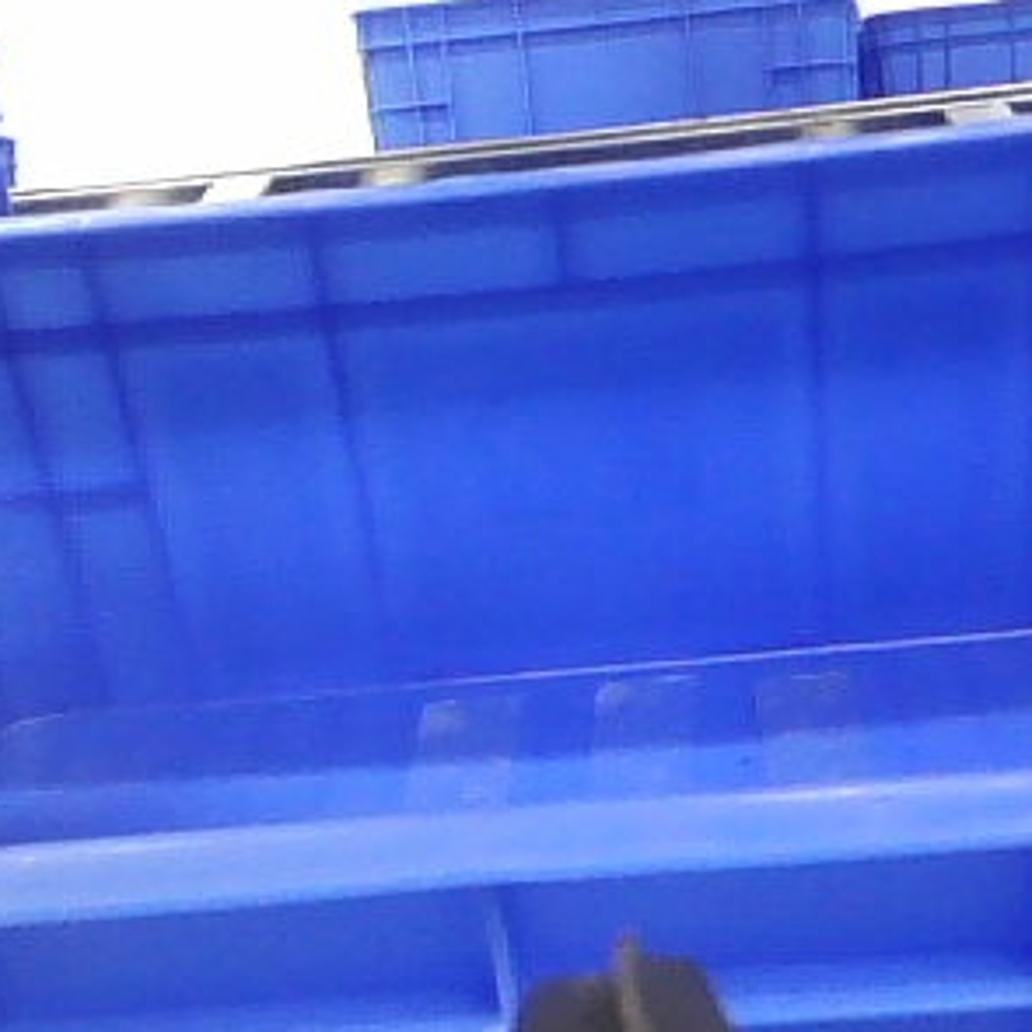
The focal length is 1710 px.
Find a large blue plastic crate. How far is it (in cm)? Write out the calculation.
Position in the image: (739, 40)
Edge pixels: (370, 81), (853, 28)
Span in the image = √((853 − 370)² + (81 − 28)²) = 486 px
True span ≈ 39.3 cm
Distance = focal length × true span / span in the image = 1710 × 39.3 / 486 = 138.3 cm
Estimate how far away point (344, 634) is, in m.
0.529
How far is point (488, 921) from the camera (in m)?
0.204
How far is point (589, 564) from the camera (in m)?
0.517
